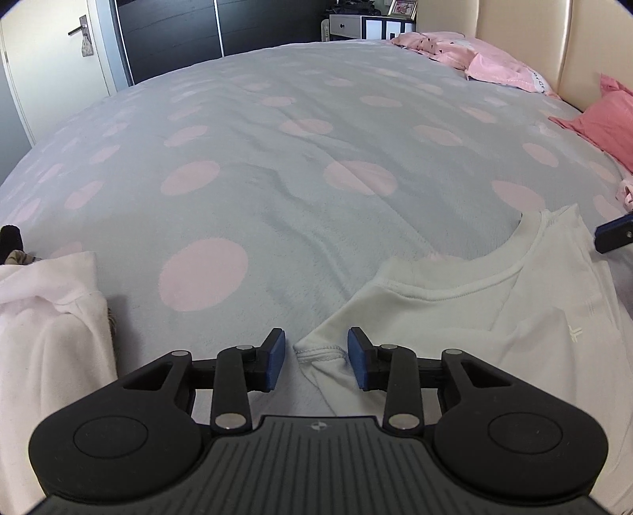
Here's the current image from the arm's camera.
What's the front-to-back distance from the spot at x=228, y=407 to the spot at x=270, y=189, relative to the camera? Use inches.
8.2 inches more distance.
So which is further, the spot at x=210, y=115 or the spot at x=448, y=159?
The spot at x=210, y=115, I'd say.
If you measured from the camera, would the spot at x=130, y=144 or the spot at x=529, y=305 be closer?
It looks like the spot at x=529, y=305 is nearer.
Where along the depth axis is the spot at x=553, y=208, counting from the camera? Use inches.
Close to 10.0 inches.
